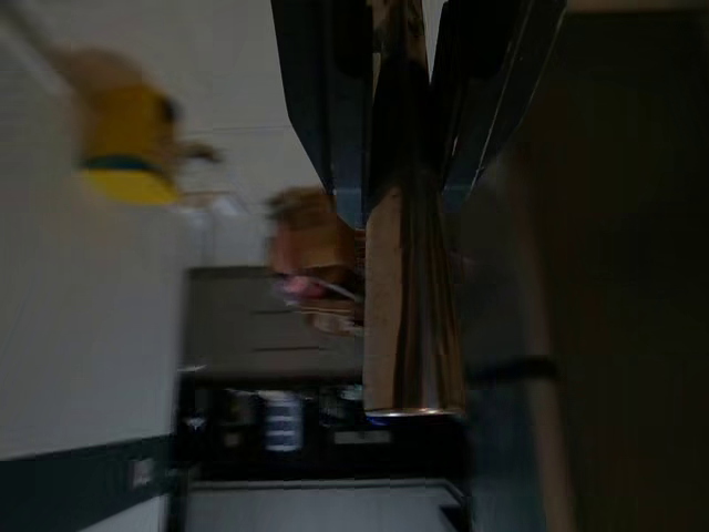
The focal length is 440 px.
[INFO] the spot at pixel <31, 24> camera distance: 87.8 cm
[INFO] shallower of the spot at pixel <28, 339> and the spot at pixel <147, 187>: the spot at pixel <28, 339>
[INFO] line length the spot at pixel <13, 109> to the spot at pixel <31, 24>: 18.4 cm
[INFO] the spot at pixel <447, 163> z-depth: 8.1 cm
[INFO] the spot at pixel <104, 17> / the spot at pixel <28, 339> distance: 66.7 cm
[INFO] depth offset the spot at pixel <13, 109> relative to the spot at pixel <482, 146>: 77.1 cm
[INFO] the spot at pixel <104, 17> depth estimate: 87.7 cm
